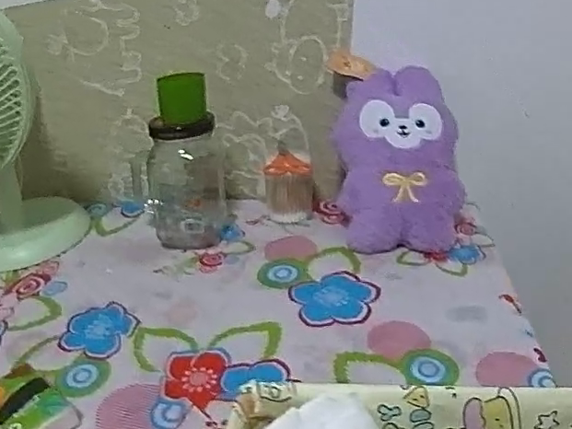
In the picture, is the green lid further left or further right than the small orange-capped container seen at (287, 188)?
left

In camera depth, does carrying the purple plush bunny to the green packet take it farther from the lens or closer to the lens?
closer

For reaching the purple plush bunny, does the green packet go up or down in the picture?
up

Someone wants to drag the purple plush bunny to the green lid. Do they drag it right or left in the picture?
left

